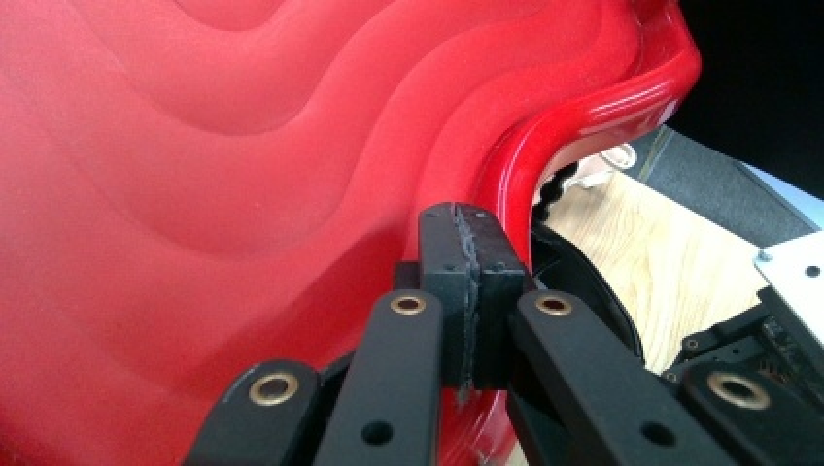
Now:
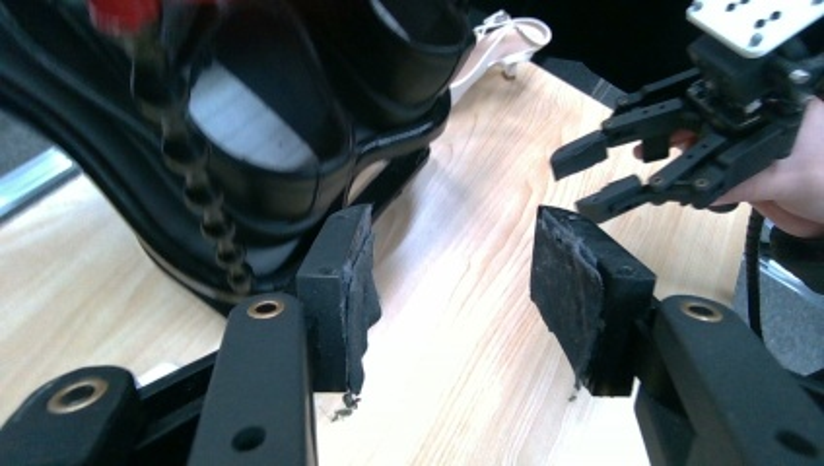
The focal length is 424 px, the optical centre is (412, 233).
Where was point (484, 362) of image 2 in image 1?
out of view
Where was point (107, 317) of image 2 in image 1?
out of view
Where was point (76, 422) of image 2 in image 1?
on the gripper
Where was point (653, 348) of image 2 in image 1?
on the gripper
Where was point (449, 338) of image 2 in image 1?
out of view
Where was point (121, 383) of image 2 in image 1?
on the gripper
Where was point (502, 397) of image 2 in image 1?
out of view
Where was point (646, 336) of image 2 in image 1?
on the gripper
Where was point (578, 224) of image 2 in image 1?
on the gripper
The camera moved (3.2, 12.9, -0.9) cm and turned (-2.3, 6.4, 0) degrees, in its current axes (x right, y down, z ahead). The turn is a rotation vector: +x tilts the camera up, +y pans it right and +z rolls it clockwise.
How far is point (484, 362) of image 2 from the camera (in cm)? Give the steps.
Same point in image 1: out of view, so can't triangulate
Depth ≈ 37.4 cm
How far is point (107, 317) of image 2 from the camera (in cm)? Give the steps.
Same point in image 1: out of view, so can't triangulate
Depth ≈ 33.7 cm
